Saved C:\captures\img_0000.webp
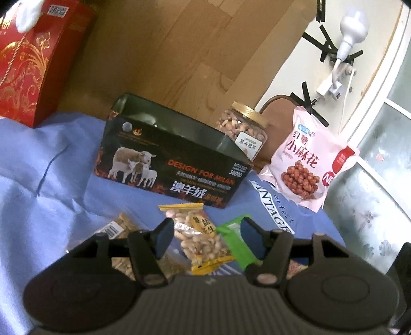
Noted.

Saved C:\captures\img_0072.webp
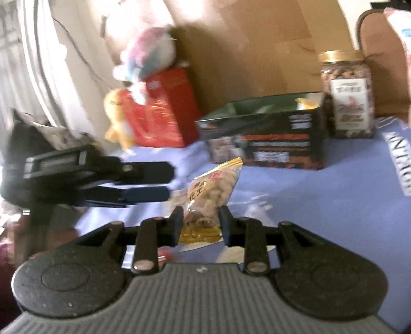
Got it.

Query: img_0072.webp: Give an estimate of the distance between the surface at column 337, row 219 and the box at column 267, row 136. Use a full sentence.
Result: The real-world distance between the surface at column 337, row 219 and the box at column 267, row 136 is approximately 14.6 centimeters.
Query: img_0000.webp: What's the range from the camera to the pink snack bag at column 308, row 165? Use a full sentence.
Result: The distance between the camera and the pink snack bag at column 308, row 165 comes out to 45.4 centimeters.
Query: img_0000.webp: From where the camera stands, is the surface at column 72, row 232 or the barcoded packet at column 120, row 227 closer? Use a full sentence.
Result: Comparing the surface at column 72, row 232 with the barcoded packet at column 120, row 227, the nearer to the camera is the surface at column 72, row 232.
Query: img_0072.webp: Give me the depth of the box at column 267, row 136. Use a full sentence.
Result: Along the camera's viewing axis, the box at column 267, row 136 is 25.1 centimeters out.
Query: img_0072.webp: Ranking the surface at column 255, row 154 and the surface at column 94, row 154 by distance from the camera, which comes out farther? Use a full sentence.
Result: Depth comparison of the surface at column 255, row 154 and the surface at column 94, row 154: the farther is the surface at column 255, row 154.
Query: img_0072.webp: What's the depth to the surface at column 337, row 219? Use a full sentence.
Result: The surface at column 337, row 219 is at a depth of 14.6 centimeters.
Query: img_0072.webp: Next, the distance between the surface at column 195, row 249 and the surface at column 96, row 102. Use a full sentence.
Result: The distance separating the surface at column 195, row 249 and the surface at column 96, row 102 is roughly 79.3 centimeters.
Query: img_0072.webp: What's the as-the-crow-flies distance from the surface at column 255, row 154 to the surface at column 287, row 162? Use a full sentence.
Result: From the surface at column 255, row 154 to the surface at column 287, row 162 it is 5.1 centimeters.
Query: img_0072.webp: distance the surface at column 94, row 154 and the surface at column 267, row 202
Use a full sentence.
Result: The straight-line distance between the surface at column 94, row 154 and the surface at column 267, row 202 is 18.3 centimeters.
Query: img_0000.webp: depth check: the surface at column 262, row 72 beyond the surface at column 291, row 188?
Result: no
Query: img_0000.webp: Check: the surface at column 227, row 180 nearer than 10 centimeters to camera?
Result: no
